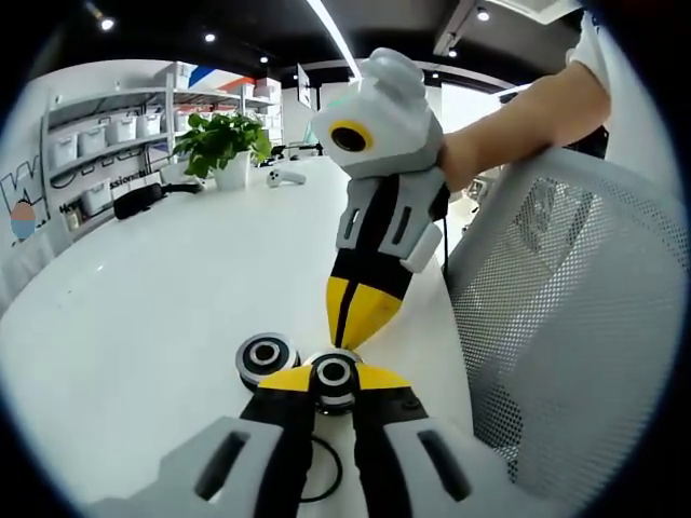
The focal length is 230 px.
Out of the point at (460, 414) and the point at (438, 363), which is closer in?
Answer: the point at (460, 414)
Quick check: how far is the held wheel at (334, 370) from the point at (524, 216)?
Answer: 22.3 centimetres
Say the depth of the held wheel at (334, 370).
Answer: 12.7 centimetres
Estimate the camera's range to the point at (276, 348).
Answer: 13.6 centimetres
